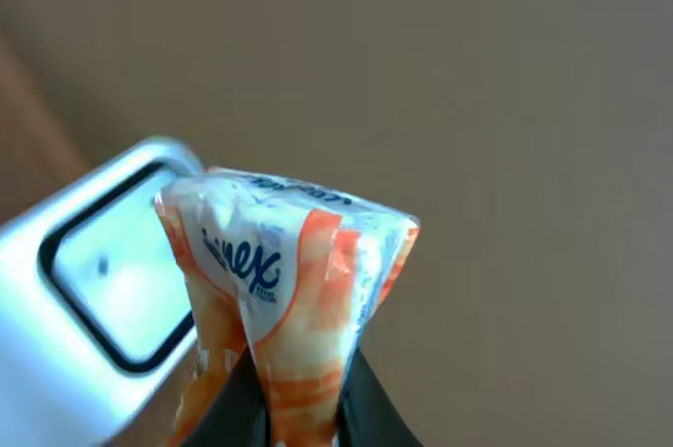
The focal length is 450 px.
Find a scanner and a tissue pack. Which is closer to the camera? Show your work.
Scanner: at (19, 324), depth ≈ 15.6 cm
Tissue pack: at (279, 283), depth ≈ 6.9 cm
Comparison: 6.9 < 15.6
Answer: tissue pack
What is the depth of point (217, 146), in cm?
27.5
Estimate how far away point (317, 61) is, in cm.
24.3
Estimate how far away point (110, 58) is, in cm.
26.2
